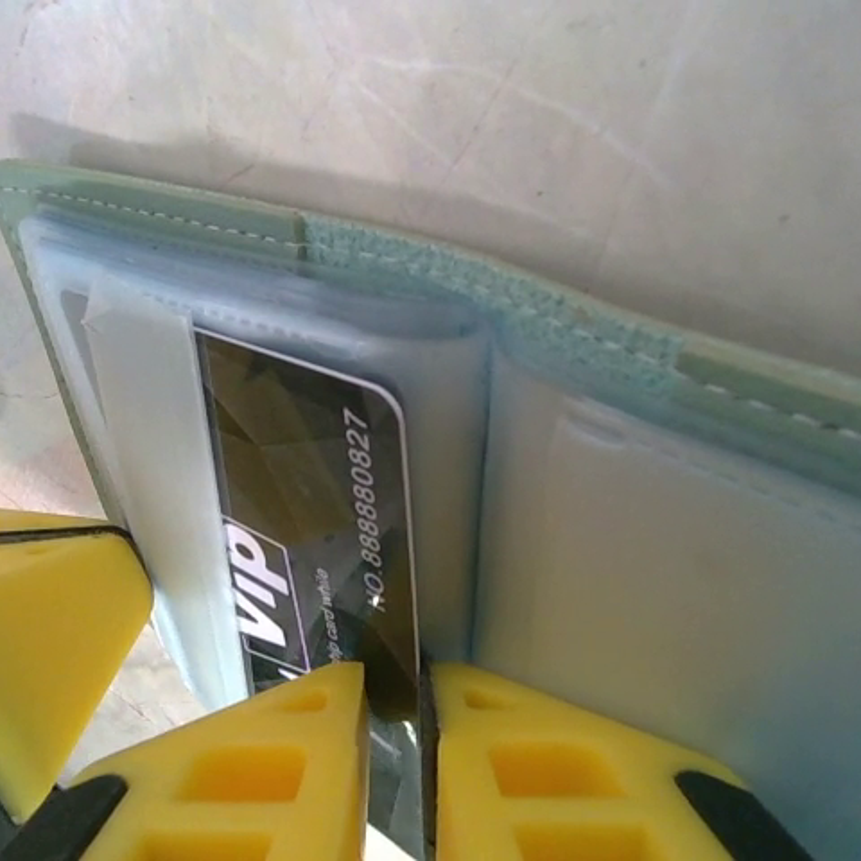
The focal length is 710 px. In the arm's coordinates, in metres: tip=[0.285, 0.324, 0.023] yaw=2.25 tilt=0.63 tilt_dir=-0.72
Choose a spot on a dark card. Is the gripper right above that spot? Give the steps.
Dark card: at (296, 487)
Where the gripper would land: (397, 698)
Offset right in the picture: about -0.011 m
Offset up in the picture: about 0.031 m
Picture right, in the arm's axes = (cos(yaw), sin(yaw)) = (cos(2.25), sin(2.25)) = (-0.628, 0.778)
Picture up, in the arm's axes = (-sin(yaw), cos(yaw)) = (-0.778, -0.628)
Move = offset right * picture right + offset up * picture up = -0.011 * (-0.628, 0.778) + 0.031 * (-0.778, -0.628) = (-0.017, -0.028) m
New position = tip + move = (0.285, 0.324) + (-0.017, -0.028) = (0.268, 0.296) m
Length of the move = sqrt((-0.017)^2 + (-0.028)^2) = 0.033 m
Lined up (within 0.02 m)? 0.033 >= 0.02, so no
